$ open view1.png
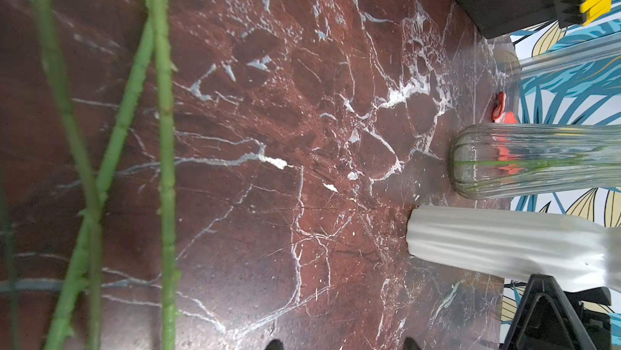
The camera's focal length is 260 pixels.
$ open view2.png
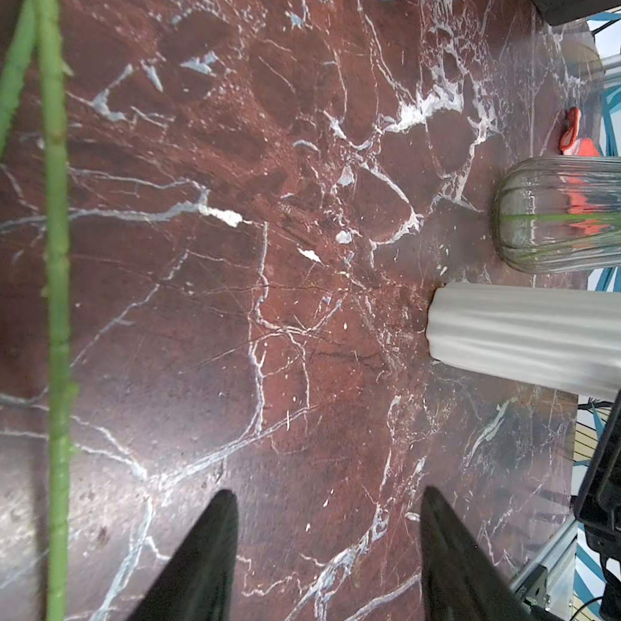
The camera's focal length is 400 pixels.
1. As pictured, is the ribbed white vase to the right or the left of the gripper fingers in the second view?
right
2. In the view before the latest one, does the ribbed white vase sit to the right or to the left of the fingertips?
right
